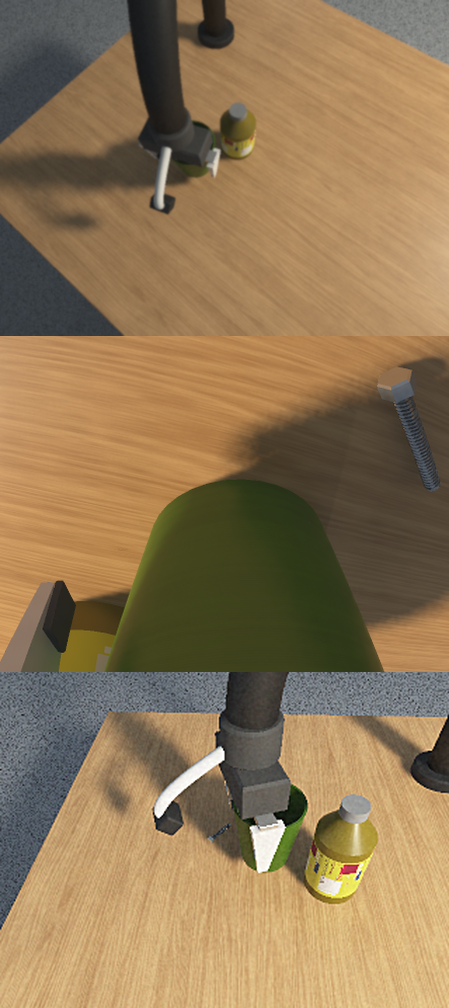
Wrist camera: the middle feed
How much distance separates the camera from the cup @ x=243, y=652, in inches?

3.0 inches

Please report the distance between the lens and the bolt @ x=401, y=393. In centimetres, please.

9.9 centimetres

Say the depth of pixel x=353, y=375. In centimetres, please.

10.6 centimetres

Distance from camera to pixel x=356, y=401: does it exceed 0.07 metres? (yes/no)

yes

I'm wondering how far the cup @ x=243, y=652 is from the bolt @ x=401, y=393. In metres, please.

0.074 metres

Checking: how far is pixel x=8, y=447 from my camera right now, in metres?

0.119 metres

